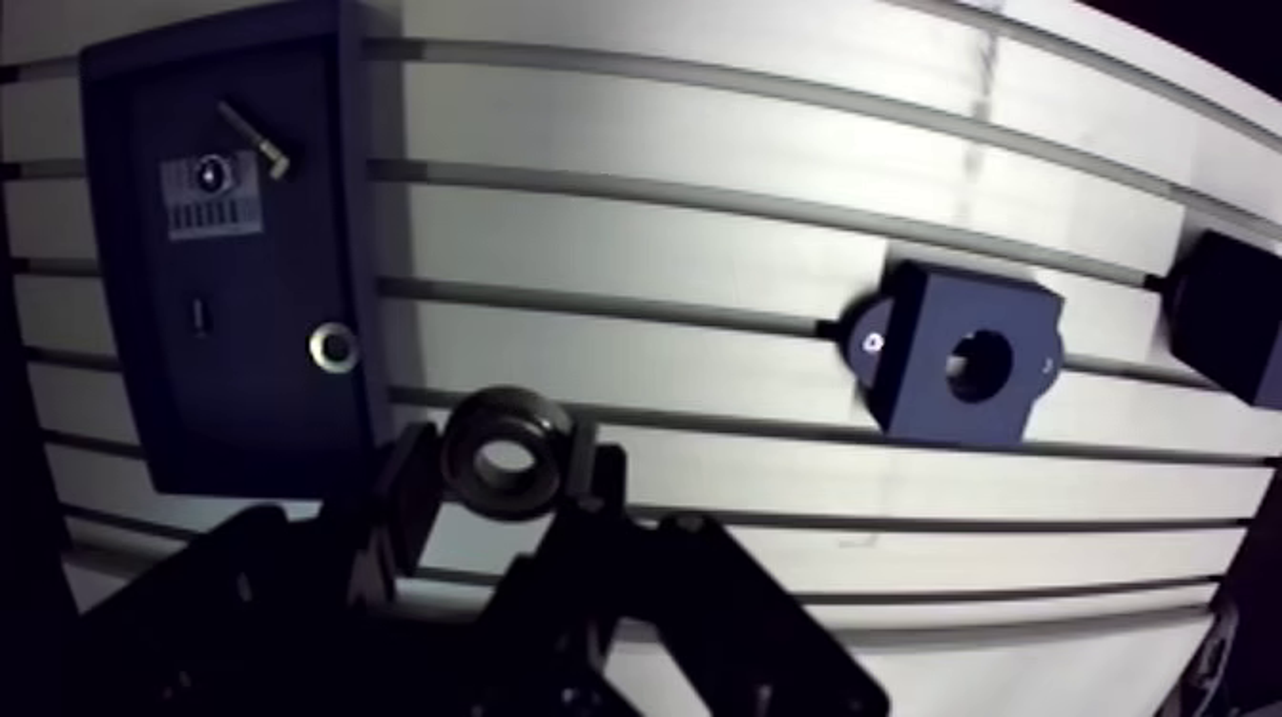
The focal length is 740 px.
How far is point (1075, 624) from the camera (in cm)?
39.9
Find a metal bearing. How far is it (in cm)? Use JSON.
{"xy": [504, 414], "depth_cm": 17.0}
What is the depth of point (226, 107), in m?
0.246
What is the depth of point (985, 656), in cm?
39.0
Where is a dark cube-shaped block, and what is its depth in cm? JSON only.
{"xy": [1225, 283], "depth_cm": 28.2}
